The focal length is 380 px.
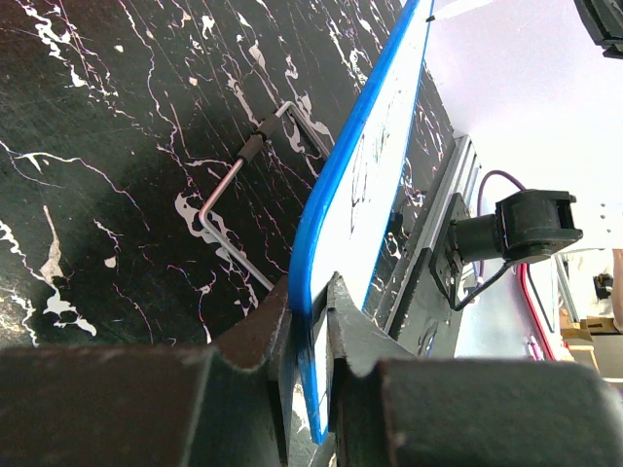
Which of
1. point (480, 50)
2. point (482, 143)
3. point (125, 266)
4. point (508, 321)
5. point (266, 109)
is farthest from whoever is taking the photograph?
point (482, 143)

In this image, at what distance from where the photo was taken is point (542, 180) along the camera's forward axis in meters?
0.768

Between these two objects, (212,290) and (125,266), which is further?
(212,290)

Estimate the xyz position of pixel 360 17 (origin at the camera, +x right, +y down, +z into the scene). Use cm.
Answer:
(6.1, -28.0, 48.2)

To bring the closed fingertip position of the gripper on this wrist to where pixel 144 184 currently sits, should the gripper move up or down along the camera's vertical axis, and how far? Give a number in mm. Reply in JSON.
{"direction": "up", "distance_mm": 49}

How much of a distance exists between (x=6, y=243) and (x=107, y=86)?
10.0cm

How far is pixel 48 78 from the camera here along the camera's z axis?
0.185 metres

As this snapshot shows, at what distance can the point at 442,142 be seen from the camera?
639 mm

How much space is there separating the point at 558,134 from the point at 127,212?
764 millimetres

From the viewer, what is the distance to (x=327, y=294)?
125 millimetres

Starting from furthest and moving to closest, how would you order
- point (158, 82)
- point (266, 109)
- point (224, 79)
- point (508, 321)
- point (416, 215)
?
1. point (508, 321)
2. point (416, 215)
3. point (266, 109)
4. point (224, 79)
5. point (158, 82)

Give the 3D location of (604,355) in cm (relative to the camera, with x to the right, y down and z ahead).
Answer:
(288.9, 117.8, 372.4)

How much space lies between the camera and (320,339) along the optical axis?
0.130m

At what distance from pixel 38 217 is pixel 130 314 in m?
0.062

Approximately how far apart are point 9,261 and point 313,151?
24.3cm

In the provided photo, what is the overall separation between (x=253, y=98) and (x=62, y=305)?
200 millimetres

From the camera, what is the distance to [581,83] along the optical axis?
0.630m

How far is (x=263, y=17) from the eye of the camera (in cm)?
32.8

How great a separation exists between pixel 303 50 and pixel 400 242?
23.3cm

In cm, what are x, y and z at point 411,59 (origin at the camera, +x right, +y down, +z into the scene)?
(5.5, -9.9, 21.1)

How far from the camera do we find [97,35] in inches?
8.25

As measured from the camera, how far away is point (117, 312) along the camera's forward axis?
0.189 metres

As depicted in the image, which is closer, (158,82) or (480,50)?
(158,82)

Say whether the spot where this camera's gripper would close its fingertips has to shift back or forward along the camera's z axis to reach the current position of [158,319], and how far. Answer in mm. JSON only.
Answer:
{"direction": "forward", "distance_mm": 55}

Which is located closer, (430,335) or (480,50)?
(430,335)

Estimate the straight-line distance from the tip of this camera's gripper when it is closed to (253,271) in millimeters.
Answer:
118

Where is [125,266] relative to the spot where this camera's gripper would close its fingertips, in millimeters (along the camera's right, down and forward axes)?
(-96, -4, 47)
